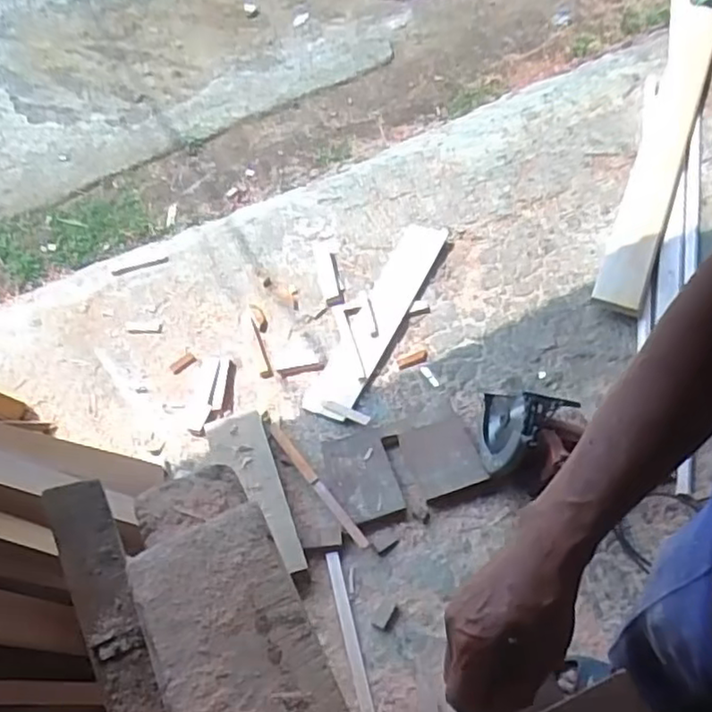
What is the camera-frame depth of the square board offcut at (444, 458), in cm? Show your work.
Edges: (429, 424), (456, 493)
Actual size across the view ~ 15.8 cm
Size in pixels = sqrt((456 - 429)**2 + (493 - 424)**2) = 74 px
Focal length ~ 670 px
Distance from the camera = focal length * actual size / size in pixels = 670 * 15.8 / 74 = 143.1 cm
